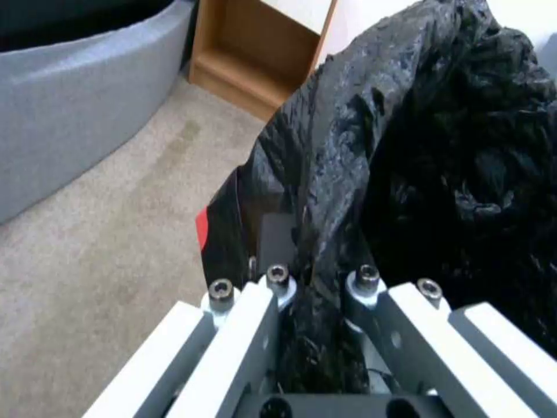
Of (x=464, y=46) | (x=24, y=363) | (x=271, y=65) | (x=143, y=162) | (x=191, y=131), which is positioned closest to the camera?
(x=464, y=46)

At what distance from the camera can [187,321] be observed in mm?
81

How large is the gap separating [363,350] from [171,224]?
534 mm

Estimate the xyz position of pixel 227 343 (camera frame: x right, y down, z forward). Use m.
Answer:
(-0.013, 0.026, 0.073)

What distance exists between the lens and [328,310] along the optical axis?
0.307 feet

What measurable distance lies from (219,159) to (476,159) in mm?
663

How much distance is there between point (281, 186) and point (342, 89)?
42 millimetres

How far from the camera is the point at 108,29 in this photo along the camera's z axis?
52.4cm

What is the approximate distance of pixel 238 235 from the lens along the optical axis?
14.6 centimetres

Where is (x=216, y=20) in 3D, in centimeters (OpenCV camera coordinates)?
(-23.6, -53.2, 106.4)

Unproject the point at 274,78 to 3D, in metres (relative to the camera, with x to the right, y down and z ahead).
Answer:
(-0.016, -0.386, 1.122)

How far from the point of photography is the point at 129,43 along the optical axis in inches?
21.65

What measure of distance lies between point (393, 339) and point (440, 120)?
134mm

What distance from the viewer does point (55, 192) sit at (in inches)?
19.73

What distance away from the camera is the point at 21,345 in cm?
35.4

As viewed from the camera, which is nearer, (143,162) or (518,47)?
(518,47)

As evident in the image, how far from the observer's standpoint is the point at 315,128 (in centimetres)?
11.6

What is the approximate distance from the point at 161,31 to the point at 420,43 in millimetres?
677

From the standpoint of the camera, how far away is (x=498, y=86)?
163 millimetres

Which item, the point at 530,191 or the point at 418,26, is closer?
the point at 418,26

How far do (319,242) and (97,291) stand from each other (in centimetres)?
45.3

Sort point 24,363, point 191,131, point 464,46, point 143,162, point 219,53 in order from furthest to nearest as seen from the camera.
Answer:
point 219,53 → point 191,131 → point 143,162 → point 24,363 → point 464,46

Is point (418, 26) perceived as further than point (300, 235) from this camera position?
Yes
